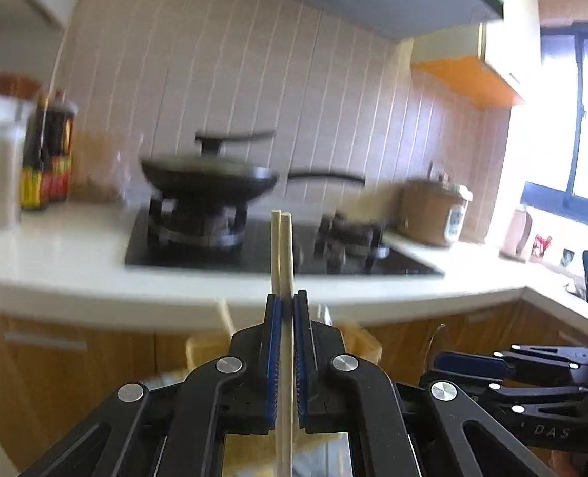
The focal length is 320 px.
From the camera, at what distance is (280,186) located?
1.03 m

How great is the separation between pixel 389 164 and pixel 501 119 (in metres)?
0.69

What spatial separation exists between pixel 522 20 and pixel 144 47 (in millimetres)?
1440

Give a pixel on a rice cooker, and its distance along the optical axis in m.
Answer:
[436,214], 1.036 m

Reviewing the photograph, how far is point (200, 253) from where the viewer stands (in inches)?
21.92

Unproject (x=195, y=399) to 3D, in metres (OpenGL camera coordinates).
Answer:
(-0.023, -0.038, -0.065)

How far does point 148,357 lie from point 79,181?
58.6cm

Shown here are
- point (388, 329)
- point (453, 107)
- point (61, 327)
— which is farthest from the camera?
point (453, 107)

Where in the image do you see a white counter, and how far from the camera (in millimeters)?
[58,250], 409 millimeters

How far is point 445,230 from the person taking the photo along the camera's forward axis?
3.418 ft

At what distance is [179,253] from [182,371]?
213 mm

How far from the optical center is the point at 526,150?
1.27 metres

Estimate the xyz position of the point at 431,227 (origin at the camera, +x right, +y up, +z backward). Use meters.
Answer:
(0.490, 0.035, -1.055)

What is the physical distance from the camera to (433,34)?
944 millimetres

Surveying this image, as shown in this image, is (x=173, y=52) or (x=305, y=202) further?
(x=305, y=202)

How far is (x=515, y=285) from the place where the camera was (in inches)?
30.70

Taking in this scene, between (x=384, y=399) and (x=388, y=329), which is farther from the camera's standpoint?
(x=388, y=329)

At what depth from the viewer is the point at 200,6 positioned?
0.74 metres

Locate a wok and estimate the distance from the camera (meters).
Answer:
(208,180), 0.544 meters

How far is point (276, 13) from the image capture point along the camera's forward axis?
2.724ft
